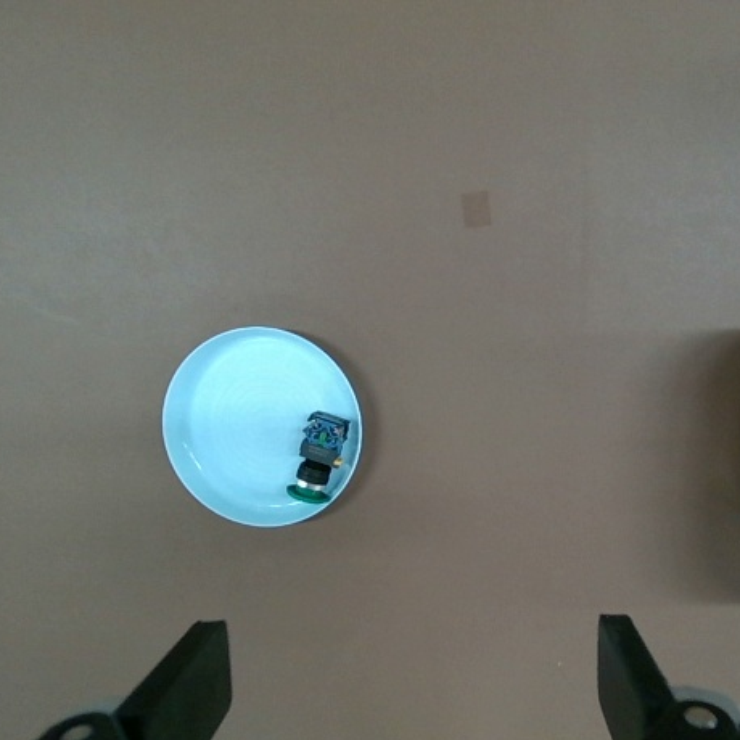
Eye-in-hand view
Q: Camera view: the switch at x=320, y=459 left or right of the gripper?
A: Left
